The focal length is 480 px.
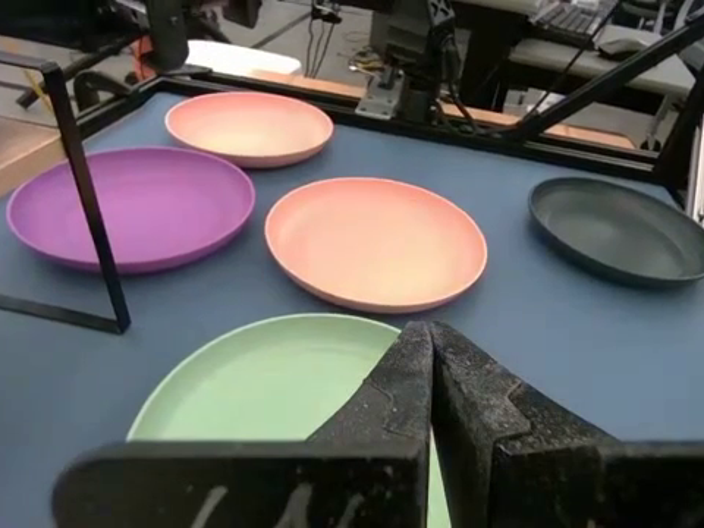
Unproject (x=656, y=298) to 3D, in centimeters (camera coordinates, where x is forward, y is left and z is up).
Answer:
(41.8, -28.2, -3.2)

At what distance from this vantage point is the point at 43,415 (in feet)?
0.930

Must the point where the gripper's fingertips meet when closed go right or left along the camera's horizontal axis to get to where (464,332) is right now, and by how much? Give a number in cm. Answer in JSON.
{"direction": "right", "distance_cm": 7.0}

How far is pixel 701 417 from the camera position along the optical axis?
0.315m

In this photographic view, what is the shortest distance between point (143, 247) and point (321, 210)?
0.161 metres

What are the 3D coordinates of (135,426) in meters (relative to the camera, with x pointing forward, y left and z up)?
(0.249, 0.110, -0.083)

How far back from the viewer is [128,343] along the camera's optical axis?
12.99 inches

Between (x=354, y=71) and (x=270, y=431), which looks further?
(x=354, y=71)

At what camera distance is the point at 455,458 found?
7.7 centimetres

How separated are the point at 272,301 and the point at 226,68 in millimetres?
542

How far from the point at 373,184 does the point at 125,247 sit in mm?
240

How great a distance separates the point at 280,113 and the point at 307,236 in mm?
282

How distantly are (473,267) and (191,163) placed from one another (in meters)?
0.305

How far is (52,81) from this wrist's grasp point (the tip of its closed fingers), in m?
0.226

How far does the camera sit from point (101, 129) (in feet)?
1.926

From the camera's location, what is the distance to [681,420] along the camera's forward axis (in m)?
0.312

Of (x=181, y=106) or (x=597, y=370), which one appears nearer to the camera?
(x=597, y=370)

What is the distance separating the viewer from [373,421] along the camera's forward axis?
0.063 metres

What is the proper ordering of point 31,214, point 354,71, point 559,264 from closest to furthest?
point 31,214
point 559,264
point 354,71

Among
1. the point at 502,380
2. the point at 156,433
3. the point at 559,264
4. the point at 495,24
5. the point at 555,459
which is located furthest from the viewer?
the point at 495,24

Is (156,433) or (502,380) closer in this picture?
(502,380)

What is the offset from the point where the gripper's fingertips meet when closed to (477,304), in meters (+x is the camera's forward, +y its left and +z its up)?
(0.285, -0.088, -0.014)

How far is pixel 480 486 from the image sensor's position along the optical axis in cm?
6.4

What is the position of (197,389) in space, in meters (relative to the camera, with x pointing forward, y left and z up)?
(0.284, 0.090, -0.074)

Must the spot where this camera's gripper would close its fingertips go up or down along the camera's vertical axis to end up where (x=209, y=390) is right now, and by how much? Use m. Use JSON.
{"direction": "down", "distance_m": 0.055}

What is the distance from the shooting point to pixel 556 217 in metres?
0.514

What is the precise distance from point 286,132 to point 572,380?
17.90 inches
